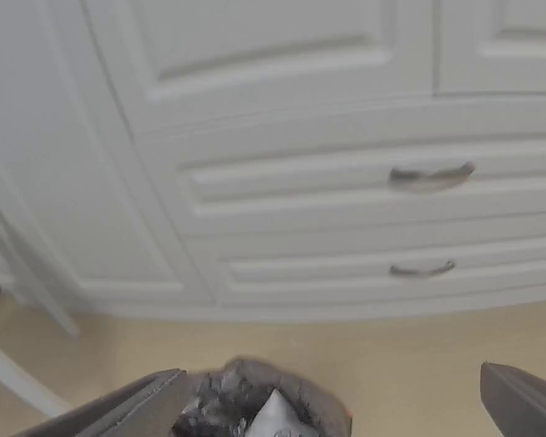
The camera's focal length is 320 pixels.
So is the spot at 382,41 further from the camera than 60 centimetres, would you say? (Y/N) N.
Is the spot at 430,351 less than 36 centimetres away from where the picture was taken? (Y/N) N.
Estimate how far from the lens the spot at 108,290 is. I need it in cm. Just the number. 70.9
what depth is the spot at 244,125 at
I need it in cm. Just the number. 39.0
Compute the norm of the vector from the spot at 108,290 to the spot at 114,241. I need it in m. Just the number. 0.190
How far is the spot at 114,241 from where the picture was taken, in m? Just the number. 0.587
